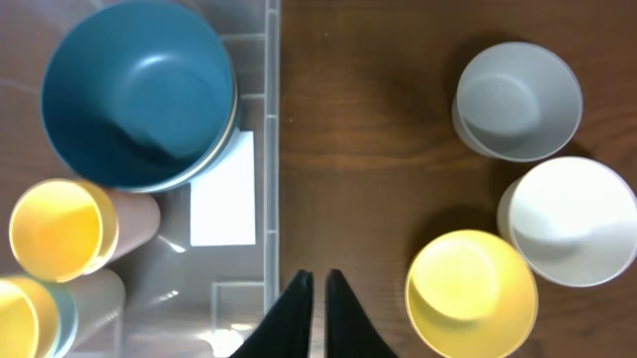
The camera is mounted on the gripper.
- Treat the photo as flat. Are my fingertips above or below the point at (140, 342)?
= above
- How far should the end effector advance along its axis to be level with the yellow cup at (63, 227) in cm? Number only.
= 15.1
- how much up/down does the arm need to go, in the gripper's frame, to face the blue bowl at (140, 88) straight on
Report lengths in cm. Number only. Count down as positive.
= -1.7
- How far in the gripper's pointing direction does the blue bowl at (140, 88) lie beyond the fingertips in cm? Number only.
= 27.2
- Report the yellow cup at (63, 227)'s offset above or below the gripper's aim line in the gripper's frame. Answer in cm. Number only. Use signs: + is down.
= 7.6
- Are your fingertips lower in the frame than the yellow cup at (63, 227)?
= yes
